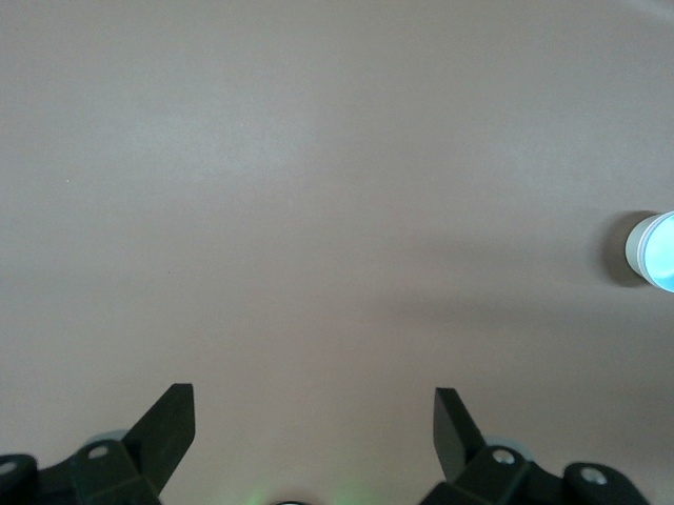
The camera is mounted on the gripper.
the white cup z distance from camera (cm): 56.6
